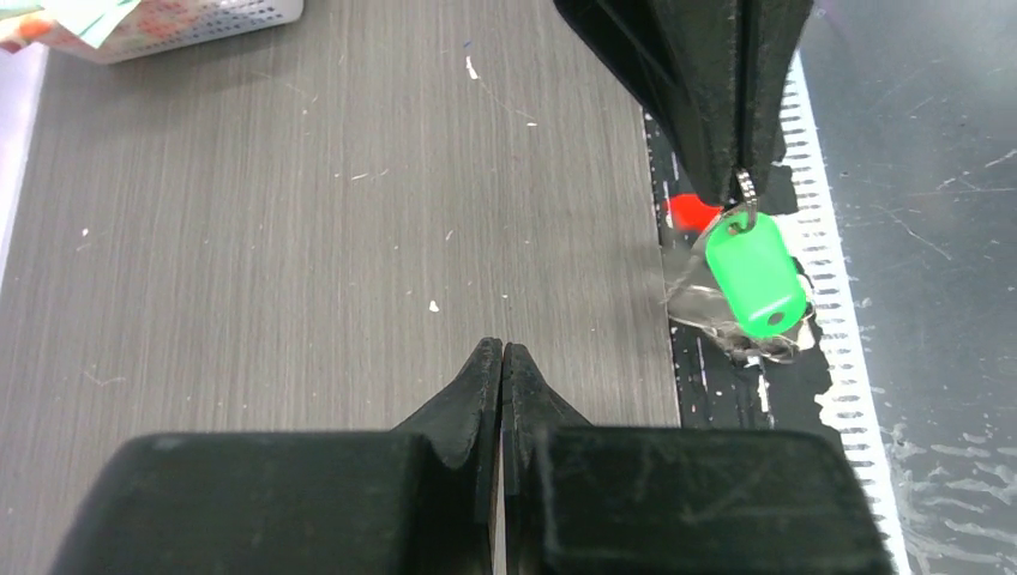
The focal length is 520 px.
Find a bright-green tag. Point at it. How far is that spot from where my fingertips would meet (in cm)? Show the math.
Where the fingertips would meet: pixel (499, 352), depth ≈ 14.9 cm
Bright-green tag: pixel (750, 262), depth ≈ 15.1 cm
Forward = object depth - fingertip depth = 15.1 - 14.9 = 0.2 cm
Right of the fingertips ≈ 7.3 cm
Down from the fingertips ≈ -2.6 cm
Distance = sqrt(forward^2 + right^2 + down^2) = sqrt(0.2^2 + 7.3^2 + (-2.6)^2) = 7.8 cm
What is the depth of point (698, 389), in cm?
38.1
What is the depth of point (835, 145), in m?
0.40
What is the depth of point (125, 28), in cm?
52.1
